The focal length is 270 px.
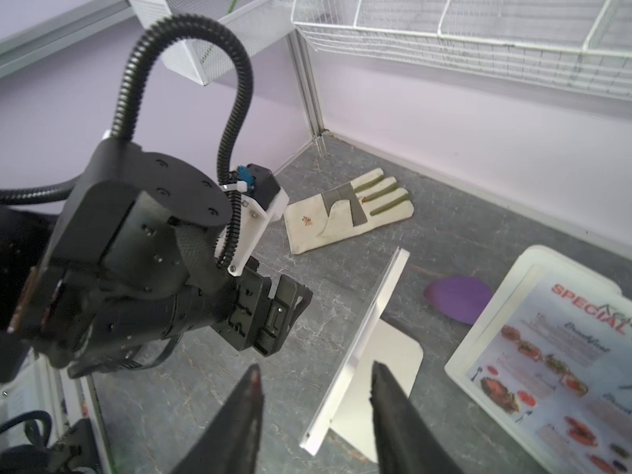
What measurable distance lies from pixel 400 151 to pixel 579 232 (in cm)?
33.4

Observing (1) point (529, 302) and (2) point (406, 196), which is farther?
(2) point (406, 196)

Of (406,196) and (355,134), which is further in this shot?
(355,134)

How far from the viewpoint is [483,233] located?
46.2cm

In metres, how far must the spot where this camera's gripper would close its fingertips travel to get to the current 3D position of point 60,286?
0.117

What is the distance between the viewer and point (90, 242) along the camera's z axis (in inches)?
4.41

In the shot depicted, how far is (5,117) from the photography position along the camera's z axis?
1.170 ft

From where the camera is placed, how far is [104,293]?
0.122m

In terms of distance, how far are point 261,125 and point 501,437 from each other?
0.673 metres

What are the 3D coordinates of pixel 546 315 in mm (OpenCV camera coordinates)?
(196, 62, 228)

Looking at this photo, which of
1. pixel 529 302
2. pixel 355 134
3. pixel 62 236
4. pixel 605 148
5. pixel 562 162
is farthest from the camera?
pixel 355 134

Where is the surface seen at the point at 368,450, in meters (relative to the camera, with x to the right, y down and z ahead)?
(0.065, 0.246, 0.335)

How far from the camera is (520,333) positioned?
0.253m

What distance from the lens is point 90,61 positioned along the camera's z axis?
15.32 inches

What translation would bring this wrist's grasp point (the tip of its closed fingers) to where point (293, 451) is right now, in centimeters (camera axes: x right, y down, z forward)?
(-3.0, 21.1, 25.5)

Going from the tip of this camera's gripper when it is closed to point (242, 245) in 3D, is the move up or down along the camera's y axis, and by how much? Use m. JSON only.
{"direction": "up", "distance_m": 0.042}

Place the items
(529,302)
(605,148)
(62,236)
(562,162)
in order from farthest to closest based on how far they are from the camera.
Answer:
(562,162) > (605,148) > (529,302) > (62,236)

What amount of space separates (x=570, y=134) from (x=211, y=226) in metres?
0.476

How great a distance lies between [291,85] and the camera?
0.659 metres

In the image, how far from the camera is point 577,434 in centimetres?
24.8

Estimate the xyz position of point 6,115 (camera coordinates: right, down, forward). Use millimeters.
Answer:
(-422, -154, 356)

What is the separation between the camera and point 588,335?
20.8 centimetres

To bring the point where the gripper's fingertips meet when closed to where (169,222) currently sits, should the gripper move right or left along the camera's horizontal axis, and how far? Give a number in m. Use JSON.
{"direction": "left", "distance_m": 0.068}

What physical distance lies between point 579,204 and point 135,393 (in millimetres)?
756

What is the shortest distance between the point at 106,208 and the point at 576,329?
1.059 feet

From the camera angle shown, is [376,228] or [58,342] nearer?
[58,342]

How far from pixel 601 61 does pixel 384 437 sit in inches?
11.37
